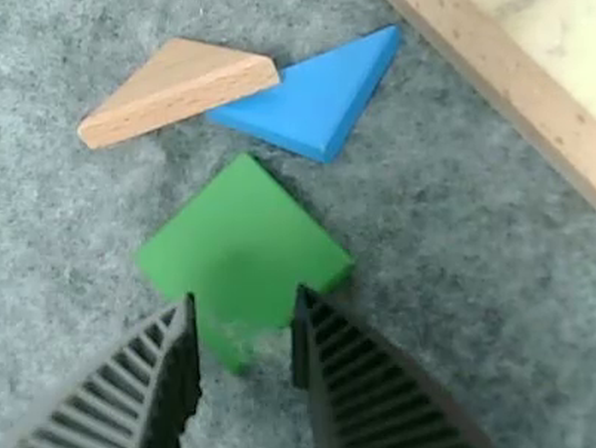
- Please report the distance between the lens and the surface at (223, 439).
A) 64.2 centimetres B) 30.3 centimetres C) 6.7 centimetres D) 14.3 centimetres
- D
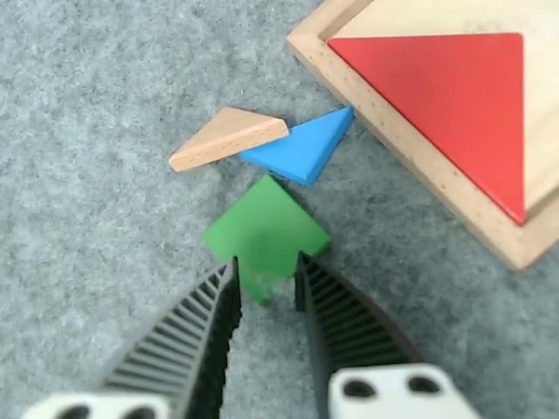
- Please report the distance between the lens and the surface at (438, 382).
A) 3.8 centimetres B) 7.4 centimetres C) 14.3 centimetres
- B
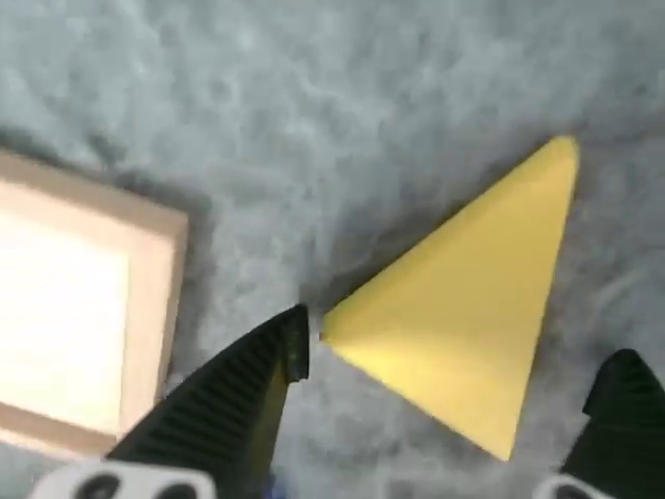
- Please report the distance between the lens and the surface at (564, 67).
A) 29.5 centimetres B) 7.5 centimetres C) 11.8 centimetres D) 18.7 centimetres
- B
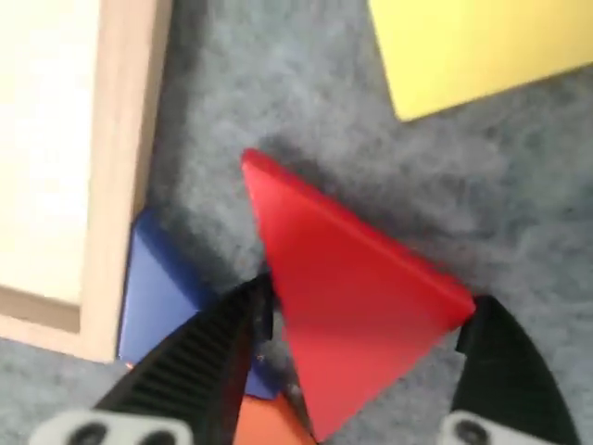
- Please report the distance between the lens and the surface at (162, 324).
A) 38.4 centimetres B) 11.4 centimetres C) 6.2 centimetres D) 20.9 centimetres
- B
